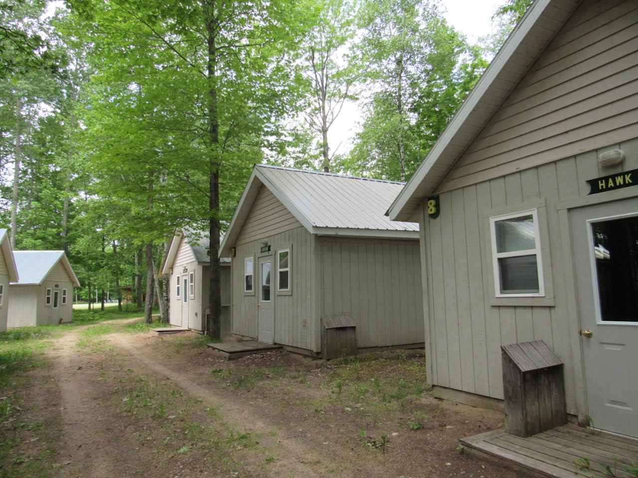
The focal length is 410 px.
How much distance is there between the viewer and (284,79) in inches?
534

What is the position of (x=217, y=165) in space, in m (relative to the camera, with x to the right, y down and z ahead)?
(-3.38, -2.44, 13.59)

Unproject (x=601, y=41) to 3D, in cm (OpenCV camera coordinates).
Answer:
(316, -221, 459)

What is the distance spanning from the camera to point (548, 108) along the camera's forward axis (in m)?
5.06

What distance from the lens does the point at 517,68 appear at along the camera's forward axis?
5.27m

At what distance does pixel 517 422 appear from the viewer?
437 centimetres

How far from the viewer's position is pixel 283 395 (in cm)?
720

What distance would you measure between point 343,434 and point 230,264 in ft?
45.3

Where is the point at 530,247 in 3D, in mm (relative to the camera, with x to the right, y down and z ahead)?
(2672, 110, 5191)

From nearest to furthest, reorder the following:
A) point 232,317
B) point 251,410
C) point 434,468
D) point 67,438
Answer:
point 434,468, point 67,438, point 251,410, point 232,317

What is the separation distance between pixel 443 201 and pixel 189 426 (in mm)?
4970

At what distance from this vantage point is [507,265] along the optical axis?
5.46 meters

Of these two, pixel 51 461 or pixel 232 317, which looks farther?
pixel 232 317

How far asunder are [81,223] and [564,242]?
30.0 metres

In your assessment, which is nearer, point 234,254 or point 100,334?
point 234,254

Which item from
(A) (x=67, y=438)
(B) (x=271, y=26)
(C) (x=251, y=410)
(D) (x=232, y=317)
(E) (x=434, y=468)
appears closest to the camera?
(E) (x=434, y=468)

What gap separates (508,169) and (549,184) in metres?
0.61

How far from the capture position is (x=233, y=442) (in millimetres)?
4977

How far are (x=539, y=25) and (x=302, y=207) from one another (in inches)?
242

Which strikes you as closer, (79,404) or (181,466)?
(181,466)

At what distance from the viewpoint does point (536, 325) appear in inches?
198

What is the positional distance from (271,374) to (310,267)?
2.66 metres

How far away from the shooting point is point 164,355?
12445 mm
